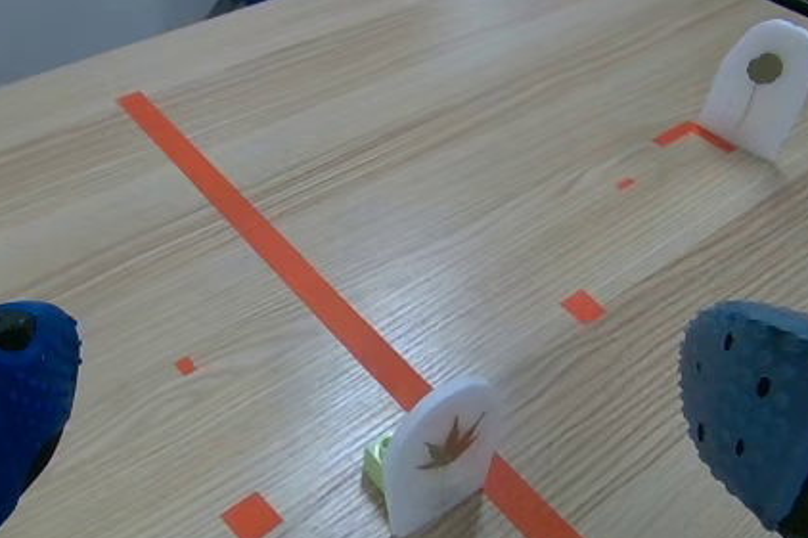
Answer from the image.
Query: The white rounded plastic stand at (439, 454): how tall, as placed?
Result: about 8.3cm
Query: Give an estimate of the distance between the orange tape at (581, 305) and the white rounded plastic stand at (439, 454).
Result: about 16.7cm
